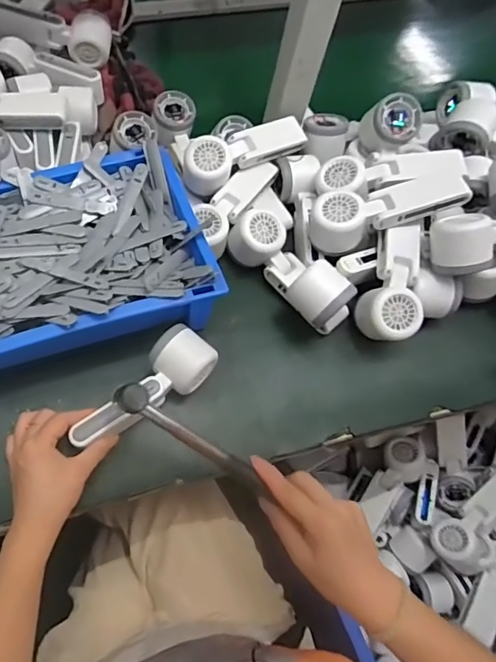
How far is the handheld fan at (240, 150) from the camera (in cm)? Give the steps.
Opposite edges: (183, 180), (297, 120)
Real size ≈ 15.9 cm
Size in the image = √((297 − 183)² + (180 − 120)²) = 129 px
Focal length ≈ 490 px
Distance = focal length × real size ÷ size in the image = 490 × 15.9 ÷ 129 = 60.4 cm
